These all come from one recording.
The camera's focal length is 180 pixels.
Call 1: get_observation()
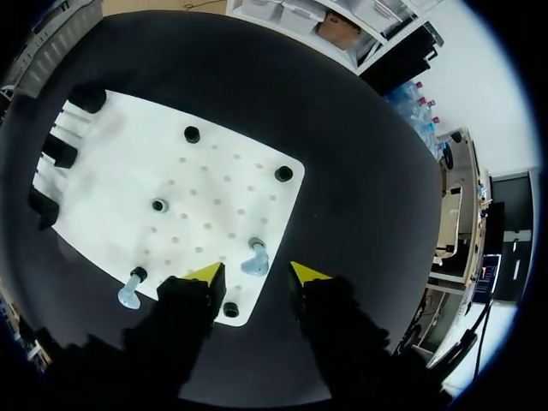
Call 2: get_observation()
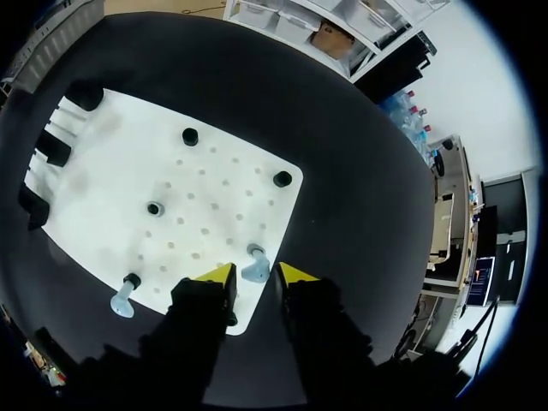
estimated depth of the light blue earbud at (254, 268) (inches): 4
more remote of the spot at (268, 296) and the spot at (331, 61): spot at (331, 61)
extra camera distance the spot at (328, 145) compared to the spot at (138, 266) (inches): 3
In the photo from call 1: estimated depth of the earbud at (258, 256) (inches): 5
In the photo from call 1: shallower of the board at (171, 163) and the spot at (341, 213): board at (171, 163)
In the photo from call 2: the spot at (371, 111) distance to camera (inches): 9
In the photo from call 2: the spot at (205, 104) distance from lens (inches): 6
